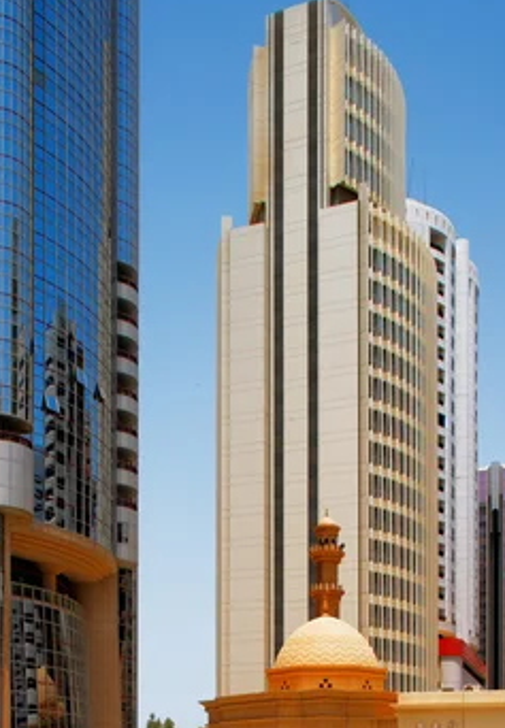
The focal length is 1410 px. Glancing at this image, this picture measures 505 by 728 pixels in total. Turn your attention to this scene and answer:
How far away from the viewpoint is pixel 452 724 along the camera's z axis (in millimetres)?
60172

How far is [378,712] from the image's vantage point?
245ft

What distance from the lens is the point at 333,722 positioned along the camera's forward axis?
7407cm

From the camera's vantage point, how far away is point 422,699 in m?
60.7

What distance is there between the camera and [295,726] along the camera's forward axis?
74334 mm

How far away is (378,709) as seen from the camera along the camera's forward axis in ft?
245

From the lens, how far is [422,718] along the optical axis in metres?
60.8

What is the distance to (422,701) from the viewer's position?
60.5 m

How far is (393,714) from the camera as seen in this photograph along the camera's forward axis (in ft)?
245
